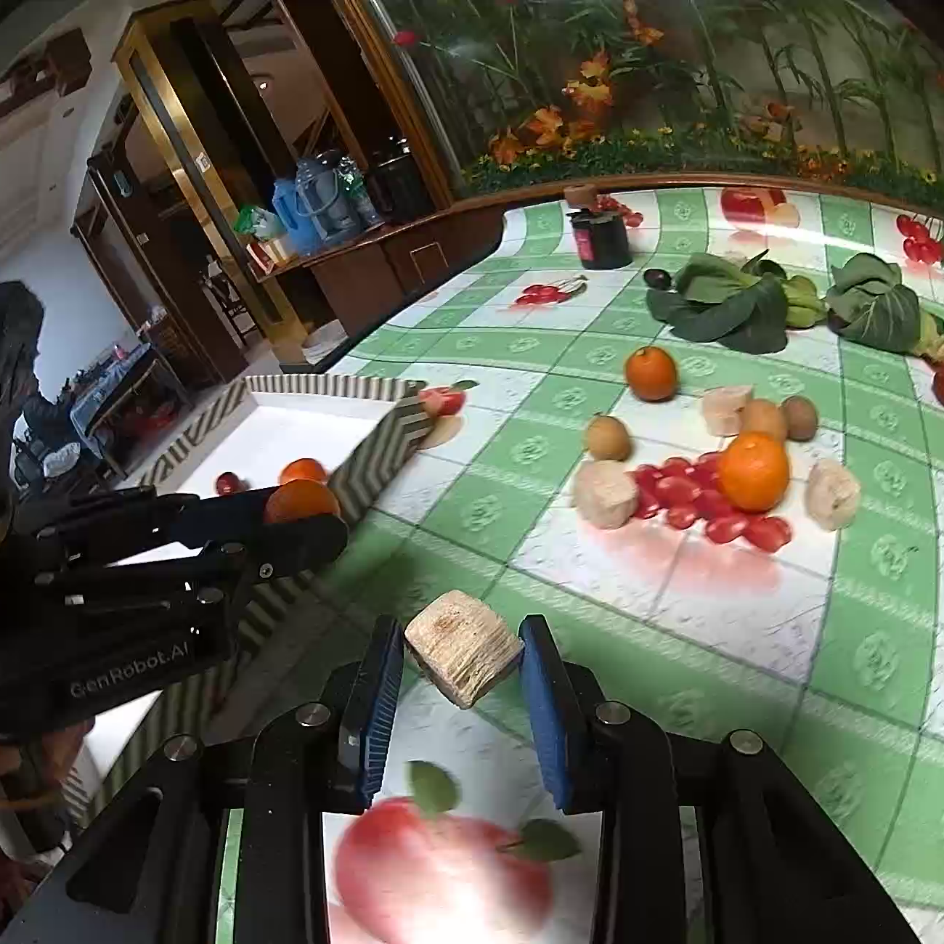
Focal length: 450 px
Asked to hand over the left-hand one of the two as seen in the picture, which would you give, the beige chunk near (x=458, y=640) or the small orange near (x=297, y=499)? the small orange
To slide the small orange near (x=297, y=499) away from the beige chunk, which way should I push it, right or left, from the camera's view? left
